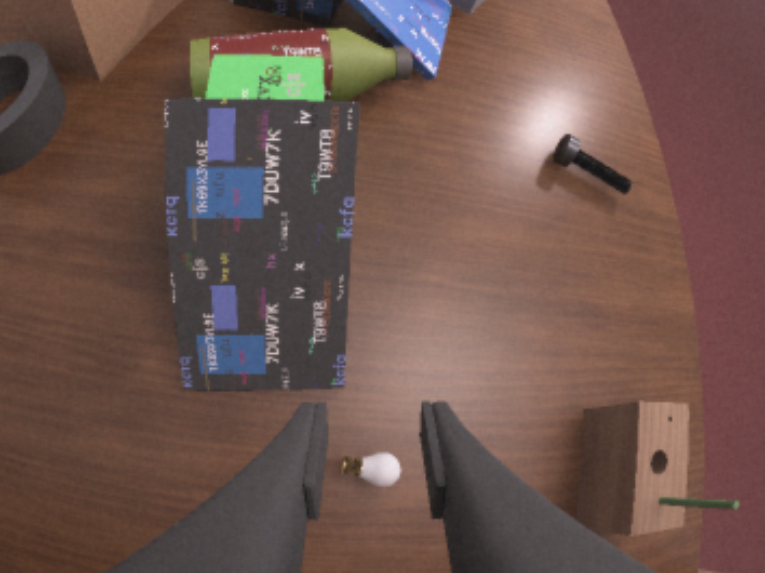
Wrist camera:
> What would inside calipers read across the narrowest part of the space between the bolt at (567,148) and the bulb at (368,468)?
around 29.0 cm
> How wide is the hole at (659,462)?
around 1.8 cm
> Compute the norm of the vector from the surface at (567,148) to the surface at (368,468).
around 31.1 cm
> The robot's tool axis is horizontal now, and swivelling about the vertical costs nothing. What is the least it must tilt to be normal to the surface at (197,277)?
around 51 deg
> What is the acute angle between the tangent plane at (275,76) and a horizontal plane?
around 0 deg
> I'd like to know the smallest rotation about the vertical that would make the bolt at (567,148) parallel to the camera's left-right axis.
around 22 deg
